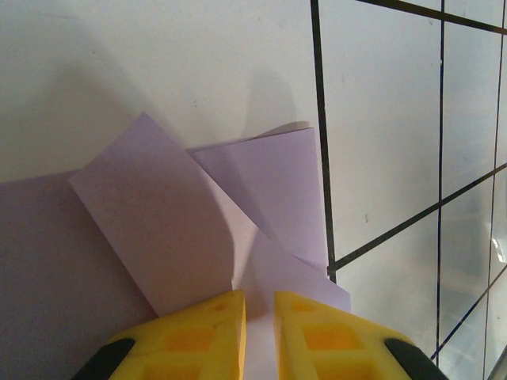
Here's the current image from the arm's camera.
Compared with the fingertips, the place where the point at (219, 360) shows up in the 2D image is lower.
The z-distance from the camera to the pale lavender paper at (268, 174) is 4 inches.
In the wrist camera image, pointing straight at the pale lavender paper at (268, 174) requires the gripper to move up.
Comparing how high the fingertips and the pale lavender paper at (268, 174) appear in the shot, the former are lower.
